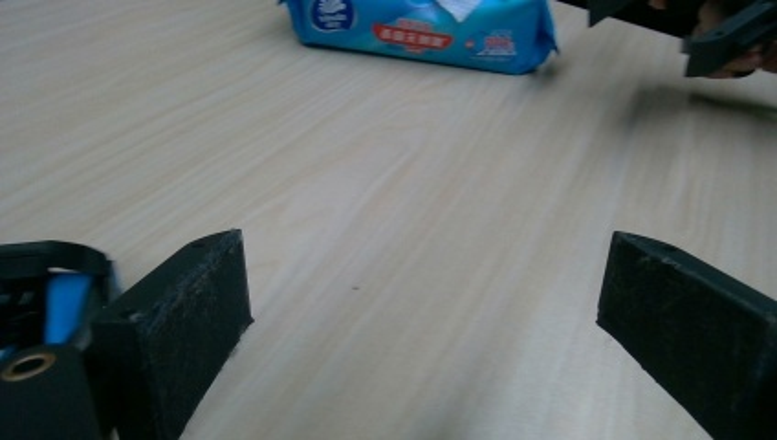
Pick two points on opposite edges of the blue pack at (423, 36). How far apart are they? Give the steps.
True size: about 19.9 cm
Edge pixels: (299, 36), (554, 36)
Size in pixels = 554 - 299 = 255 px
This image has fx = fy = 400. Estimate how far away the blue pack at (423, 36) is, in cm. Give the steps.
Distance from the camera = focal length * true size / size in pixels = 400 * 19.9 / 255 = 31.2 cm
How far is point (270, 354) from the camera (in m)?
0.16
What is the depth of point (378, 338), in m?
0.17
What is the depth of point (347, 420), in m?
0.14
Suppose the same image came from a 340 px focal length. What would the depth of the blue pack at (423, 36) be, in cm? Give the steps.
Distance from the camera = focal length * true size / size in pixels = 340 * 19.9 / 255 = 26.5 cm
